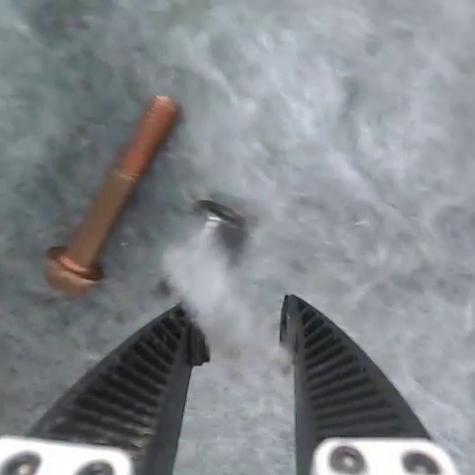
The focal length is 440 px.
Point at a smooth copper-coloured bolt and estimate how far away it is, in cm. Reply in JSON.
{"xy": [111, 198], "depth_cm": 15.1}
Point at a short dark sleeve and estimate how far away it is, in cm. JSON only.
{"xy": [220, 220], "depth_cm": 16.0}
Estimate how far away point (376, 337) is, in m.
0.170
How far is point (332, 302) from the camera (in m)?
0.166
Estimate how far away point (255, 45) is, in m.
0.146
